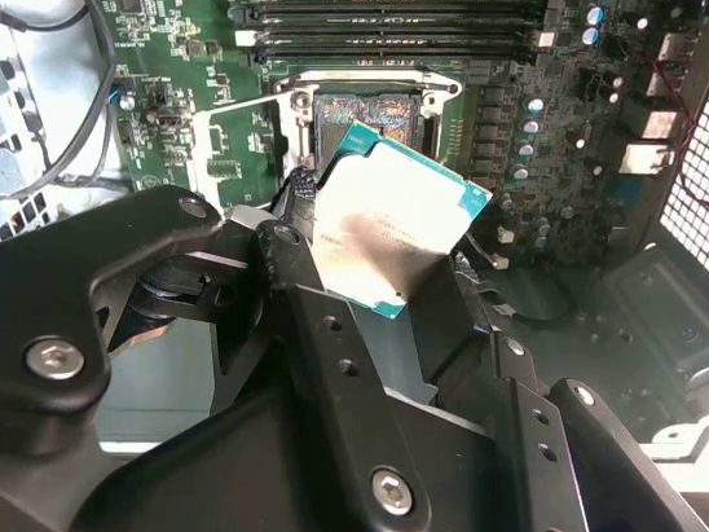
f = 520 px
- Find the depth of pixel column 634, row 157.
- I'd estimate 10.9 inches.
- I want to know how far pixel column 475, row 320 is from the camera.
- The camera is 4.8 inches from pixel column 475, row 320.
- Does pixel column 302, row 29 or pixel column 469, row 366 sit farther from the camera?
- Pixel column 302, row 29, it's more distant.
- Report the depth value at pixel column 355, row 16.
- It's roughly 10.2 inches from the lens.
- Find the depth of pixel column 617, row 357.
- I'd estimate 10.8 inches.
